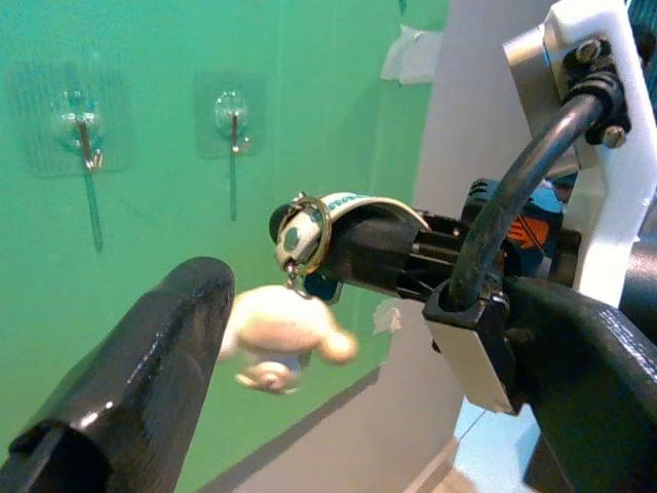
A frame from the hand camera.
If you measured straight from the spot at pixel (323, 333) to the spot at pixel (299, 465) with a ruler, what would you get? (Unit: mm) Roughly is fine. 438 millimetres
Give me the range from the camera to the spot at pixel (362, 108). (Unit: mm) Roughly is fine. 365 millimetres
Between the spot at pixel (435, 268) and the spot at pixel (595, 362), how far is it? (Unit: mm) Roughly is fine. 70 millimetres
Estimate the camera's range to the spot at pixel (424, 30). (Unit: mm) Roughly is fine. 388 millimetres
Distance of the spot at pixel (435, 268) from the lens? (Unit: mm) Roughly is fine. 137 millimetres
